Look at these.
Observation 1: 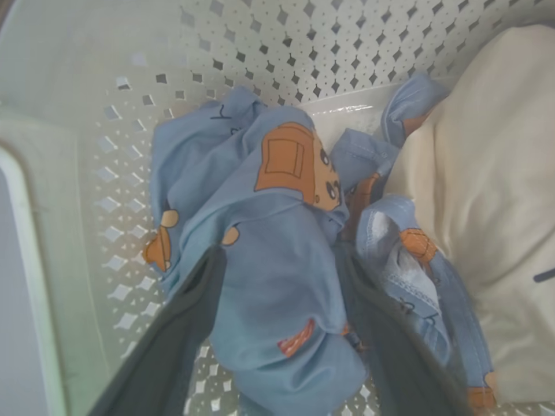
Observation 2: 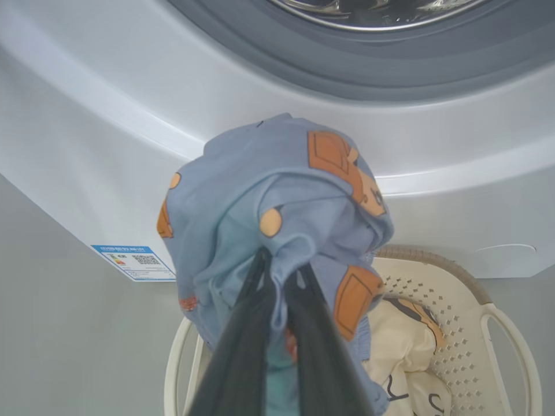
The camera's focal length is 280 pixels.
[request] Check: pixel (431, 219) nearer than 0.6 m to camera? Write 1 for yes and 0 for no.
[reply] 1
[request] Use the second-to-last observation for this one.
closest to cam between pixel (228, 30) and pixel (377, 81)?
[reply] pixel (228, 30)
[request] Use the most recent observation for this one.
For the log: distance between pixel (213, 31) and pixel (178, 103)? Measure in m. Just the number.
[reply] 0.051
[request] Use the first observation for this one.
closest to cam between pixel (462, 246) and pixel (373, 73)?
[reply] pixel (462, 246)
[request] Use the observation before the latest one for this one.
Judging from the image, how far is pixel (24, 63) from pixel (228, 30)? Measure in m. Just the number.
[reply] 0.072
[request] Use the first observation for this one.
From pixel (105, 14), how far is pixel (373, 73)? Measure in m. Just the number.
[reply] 0.132
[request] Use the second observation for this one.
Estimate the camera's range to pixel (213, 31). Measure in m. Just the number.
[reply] 0.150
